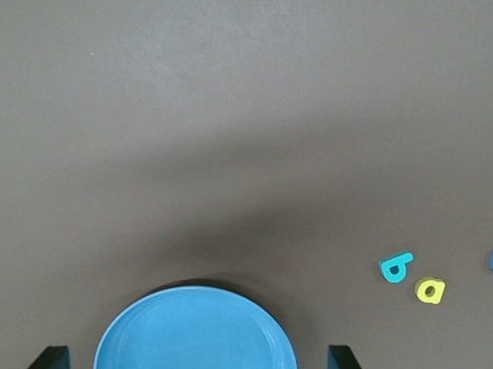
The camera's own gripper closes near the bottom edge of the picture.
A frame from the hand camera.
Query: What is the lateral distance, with direction, from the gripper tips to the blue plate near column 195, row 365?
Result: 23 millimetres left
Query: In the tool frame, what's the up/down move from the current aim to the blue plate?
Result: 138 millimetres down
